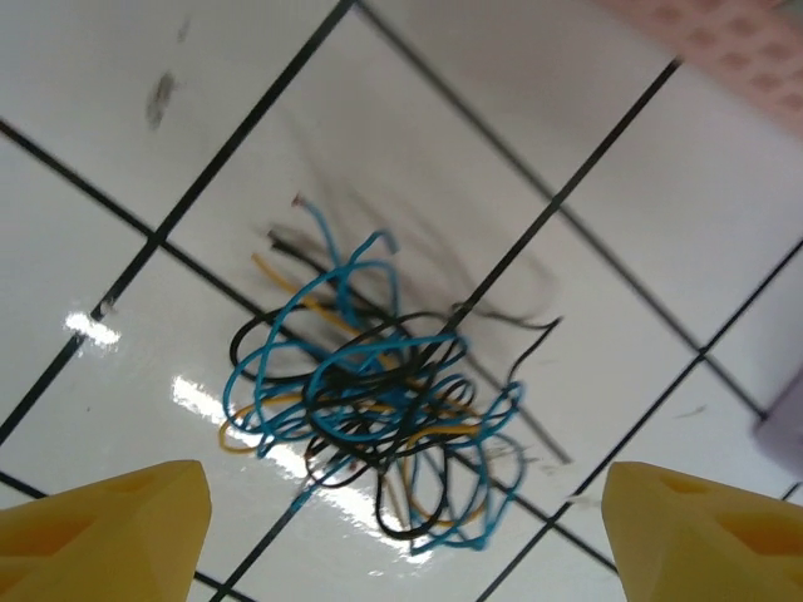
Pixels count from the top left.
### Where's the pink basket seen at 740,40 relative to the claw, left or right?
right

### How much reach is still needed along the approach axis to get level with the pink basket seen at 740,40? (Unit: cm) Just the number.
9.6

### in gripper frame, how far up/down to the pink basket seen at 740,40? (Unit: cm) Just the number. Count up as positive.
7.7

